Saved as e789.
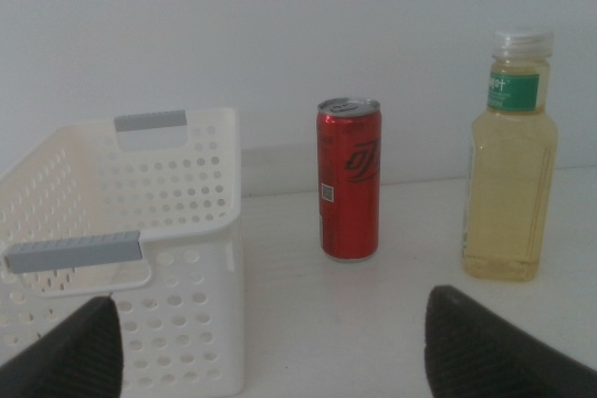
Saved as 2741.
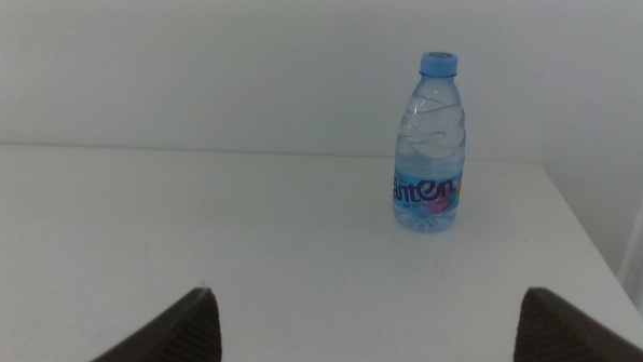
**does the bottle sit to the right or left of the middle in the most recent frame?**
right

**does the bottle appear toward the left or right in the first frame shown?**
right

